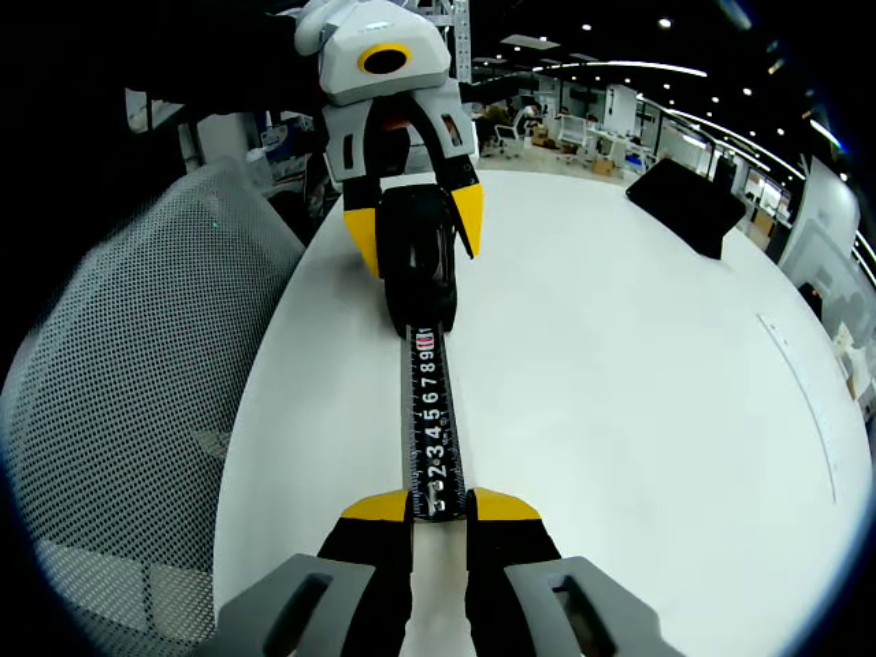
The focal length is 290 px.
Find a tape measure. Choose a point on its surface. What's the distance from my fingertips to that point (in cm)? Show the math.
Where the fingertips would meet: pixel (449, 478), depth ≈ 12.5 cm
Tape measure: pixel (433, 441), depth ≈ 13.1 cm
Ahead = object depth - fingertip depth = 13.1 - 12.5 = 0.6 cm
Right of the fingertips ≈ -0.8 cm
Down from the fingertips ≈ -1.7 cm
Distance = sqrt(ahead^2 + right^2 + down^2) = sqrt(0.6^2 + (-0.8)^2 + (-1.7)^2) = 2.0 cm
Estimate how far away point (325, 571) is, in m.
0.047
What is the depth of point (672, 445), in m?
0.126
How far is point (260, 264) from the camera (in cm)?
25.1
